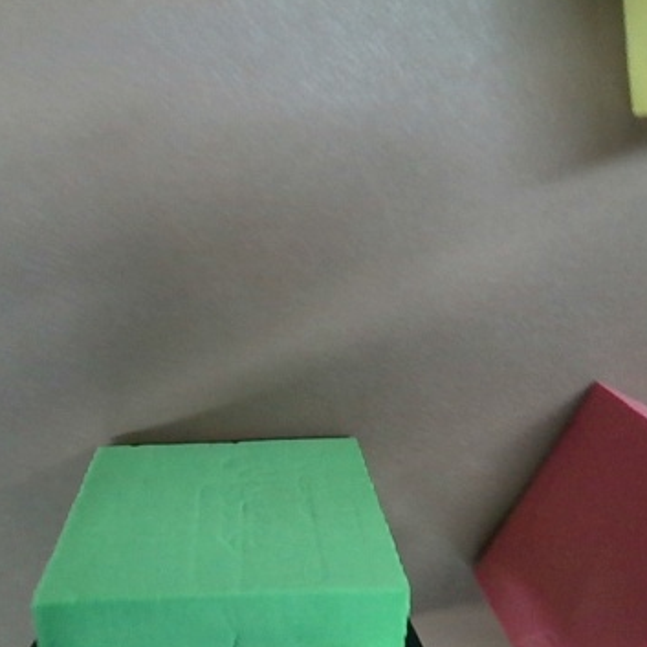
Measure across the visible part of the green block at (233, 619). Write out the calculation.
Physical span ≈ 5.8 cm
Edges: (35, 619), (405, 619)
Apparent span = 405 - 35 = 370 px
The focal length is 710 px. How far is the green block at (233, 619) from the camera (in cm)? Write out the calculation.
Distance = focal length * physical span / apparent span = 710 * 5.8 / 370 = 11.1 cm
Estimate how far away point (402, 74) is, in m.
0.147
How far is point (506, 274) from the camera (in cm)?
16.1
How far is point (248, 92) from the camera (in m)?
0.147
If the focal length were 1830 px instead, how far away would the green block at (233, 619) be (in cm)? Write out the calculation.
Distance = focal length * physical span / apparent span = 1830 * 5.8 / 370 = 28.7 cm
